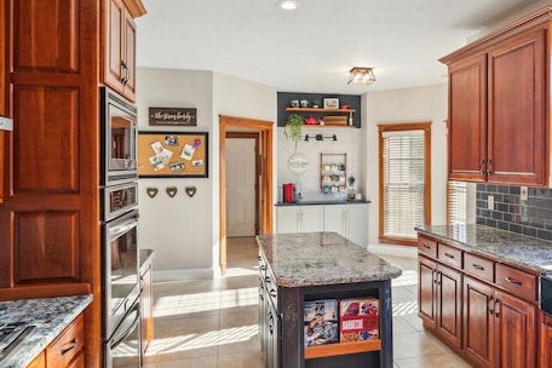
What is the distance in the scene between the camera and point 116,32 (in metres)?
2.26

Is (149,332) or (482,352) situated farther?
(149,332)

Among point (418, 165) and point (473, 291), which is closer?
point (473, 291)

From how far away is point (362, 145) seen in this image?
6663 mm

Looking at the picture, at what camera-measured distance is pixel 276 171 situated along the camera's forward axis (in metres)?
6.48

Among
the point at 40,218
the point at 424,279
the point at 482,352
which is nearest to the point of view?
the point at 40,218

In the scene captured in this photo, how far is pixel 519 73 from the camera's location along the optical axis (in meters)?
2.62

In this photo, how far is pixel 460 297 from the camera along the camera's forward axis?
9.29 ft

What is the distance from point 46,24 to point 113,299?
1341 millimetres

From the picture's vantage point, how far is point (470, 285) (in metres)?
2.70

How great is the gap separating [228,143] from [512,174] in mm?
6487

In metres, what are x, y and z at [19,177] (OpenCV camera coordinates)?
(-1.14, -0.03, 1.95)

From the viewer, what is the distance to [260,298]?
9.98ft

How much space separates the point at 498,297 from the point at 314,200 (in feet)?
14.2

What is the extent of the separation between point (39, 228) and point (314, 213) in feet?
15.7

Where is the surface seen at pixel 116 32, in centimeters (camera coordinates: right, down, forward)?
(-83, -81, 226)

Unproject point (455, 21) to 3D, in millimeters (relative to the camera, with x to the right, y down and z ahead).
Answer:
(1548, -1399, 3351)

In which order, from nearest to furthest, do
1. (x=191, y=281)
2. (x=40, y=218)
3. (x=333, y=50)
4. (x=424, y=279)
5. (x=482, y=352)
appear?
(x=40, y=218), (x=482, y=352), (x=424, y=279), (x=333, y=50), (x=191, y=281)

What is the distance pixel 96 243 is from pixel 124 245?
1.18ft

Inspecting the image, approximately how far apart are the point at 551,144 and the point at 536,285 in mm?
908

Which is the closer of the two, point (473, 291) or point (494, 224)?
point (473, 291)

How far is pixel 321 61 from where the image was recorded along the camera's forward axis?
475cm

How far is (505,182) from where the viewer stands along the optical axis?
109 inches
